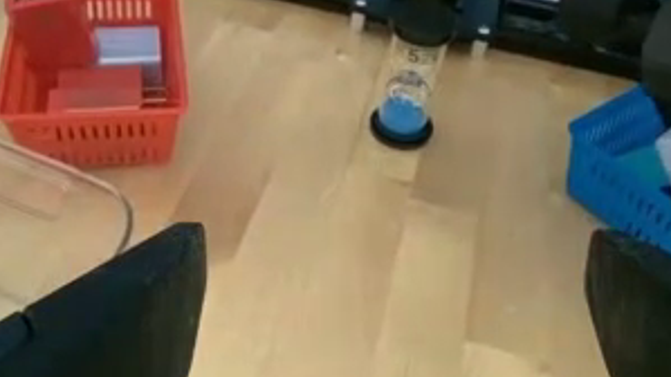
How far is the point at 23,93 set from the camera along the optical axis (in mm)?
468

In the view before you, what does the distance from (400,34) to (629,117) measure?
185mm

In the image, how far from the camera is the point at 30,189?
1.483ft

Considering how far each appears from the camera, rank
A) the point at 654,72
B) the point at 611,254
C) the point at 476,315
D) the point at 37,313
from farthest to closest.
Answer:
the point at 476,315, the point at 654,72, the point at 611,254, the point at 37,313

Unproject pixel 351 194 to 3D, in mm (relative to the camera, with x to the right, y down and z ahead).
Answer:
(10, 3, 483)

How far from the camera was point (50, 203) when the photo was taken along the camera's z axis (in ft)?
1.467

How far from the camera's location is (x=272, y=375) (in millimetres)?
385

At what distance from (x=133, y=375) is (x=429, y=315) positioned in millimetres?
355

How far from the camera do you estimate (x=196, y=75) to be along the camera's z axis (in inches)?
21.78

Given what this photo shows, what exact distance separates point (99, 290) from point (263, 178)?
1.324ft

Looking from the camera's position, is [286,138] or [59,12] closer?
[59,12]

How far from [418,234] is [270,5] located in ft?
0.915

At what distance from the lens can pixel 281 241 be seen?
44.8 centimetres

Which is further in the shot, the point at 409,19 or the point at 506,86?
the point at 506,86

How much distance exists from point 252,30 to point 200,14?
1.90 inches

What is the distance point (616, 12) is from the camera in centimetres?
41.4

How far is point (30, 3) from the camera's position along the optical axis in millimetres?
460

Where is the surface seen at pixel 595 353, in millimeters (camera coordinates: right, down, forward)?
(147, 93, 420)

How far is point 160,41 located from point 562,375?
35.3 centimetres

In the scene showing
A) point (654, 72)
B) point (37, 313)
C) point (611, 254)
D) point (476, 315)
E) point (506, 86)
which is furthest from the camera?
point (506, 86)

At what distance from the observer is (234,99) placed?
537 mm

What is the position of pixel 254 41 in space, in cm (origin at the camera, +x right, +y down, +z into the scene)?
(-6.7, -12.2, 59.4)

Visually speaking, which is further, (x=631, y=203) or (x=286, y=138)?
(x=286, y=138)
